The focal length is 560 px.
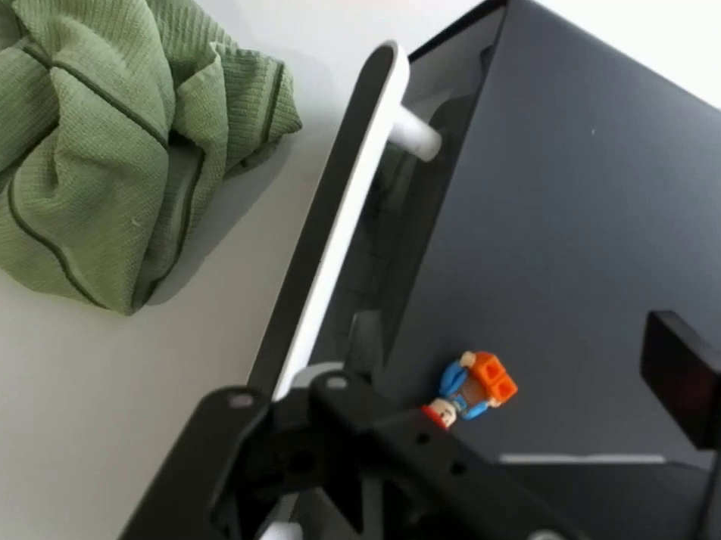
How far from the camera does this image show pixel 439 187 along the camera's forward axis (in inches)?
7.88

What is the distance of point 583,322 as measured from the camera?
0.697 feet

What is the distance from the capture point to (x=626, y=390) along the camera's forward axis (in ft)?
0.716

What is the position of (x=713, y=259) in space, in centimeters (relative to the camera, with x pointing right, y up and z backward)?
(15.1, 0.4, -22.6)

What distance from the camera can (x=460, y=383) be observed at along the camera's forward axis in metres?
0.195

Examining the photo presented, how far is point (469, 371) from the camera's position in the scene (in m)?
0.195

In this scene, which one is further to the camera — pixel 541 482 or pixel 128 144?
pixel 128 144

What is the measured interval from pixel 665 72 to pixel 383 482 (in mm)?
488

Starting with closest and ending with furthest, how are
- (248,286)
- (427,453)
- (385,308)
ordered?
1. (427,453)
2. (385,308)
3. (248,286)

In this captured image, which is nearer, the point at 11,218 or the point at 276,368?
the point at 276,368

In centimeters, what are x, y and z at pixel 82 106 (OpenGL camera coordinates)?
(-13.9, 8.3, -29.6)

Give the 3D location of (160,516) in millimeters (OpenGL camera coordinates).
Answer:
(-29, -36, -85)

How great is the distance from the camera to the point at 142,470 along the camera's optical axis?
0.377m

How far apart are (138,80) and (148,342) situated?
0.535 ft

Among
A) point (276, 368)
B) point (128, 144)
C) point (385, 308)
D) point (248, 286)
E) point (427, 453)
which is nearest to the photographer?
point (427, 453)

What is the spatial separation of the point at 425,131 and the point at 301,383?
0.101 metres

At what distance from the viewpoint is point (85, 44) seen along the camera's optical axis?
1.007 ft

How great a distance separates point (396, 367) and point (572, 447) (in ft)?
0.271

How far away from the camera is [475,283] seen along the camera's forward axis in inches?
7.94

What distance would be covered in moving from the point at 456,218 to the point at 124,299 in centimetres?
22.5

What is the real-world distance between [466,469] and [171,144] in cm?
30.9

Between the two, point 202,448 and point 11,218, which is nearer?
point 202,448

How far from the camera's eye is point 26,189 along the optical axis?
0.307 metres
